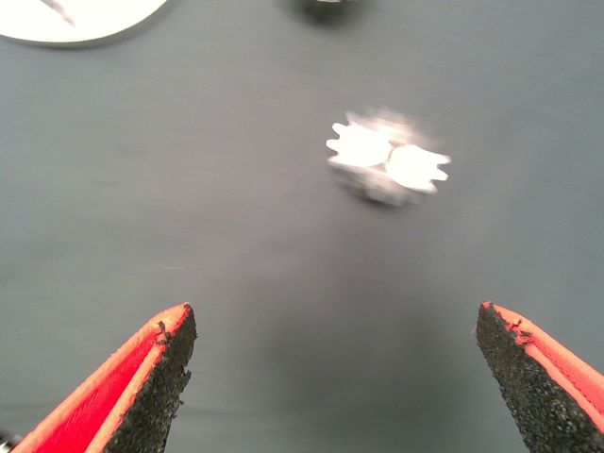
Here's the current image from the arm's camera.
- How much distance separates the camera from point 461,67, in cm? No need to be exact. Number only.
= 18
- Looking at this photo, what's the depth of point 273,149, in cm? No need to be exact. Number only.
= 19
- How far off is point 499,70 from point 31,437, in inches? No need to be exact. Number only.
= 9
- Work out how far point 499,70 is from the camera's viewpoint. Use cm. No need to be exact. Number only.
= 18
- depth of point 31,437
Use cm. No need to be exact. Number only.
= 6
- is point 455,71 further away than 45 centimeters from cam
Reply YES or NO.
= NO
